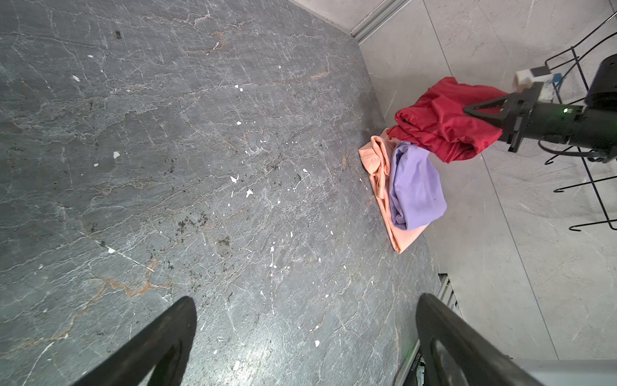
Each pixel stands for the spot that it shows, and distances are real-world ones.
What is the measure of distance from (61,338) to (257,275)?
15.6cm

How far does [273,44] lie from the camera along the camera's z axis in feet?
1.273

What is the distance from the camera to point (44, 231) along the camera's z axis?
163 millimetres

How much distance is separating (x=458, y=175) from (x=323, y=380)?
1.850 feet

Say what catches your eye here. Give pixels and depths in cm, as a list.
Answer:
- dark red t-shirt (439, 126): 43.6 cm

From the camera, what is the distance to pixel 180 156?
0.239m

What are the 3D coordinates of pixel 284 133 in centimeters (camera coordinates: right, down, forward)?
(-3.7, -8.9, 35.5)

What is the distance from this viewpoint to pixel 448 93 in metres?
0.477

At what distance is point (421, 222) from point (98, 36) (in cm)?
57.5

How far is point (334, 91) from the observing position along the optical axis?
0.492 meters

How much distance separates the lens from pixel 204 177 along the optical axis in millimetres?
251

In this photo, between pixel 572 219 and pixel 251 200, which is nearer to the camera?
pixel 251 200

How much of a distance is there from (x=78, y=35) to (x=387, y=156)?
48.5 centimetres

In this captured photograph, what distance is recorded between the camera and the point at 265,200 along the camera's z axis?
0.300m

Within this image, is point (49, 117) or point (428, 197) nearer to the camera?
point (49, 117)

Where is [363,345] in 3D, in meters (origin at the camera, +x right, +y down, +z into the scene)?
(0.087, 0.222, 0.365)

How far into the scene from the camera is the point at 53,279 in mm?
162

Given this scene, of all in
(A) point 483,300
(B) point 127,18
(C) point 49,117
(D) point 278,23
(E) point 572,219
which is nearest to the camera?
(C) point 49,117
